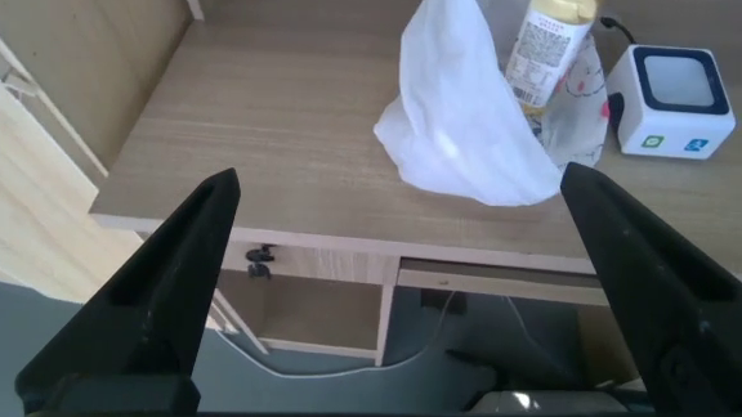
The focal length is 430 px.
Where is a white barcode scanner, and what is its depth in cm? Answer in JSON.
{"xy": [673, 117], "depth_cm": 43.4}
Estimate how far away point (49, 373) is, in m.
0.069
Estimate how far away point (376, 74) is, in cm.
54.1
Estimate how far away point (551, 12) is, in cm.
40.4
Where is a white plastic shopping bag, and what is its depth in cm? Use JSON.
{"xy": [466, 151], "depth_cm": 39.0}
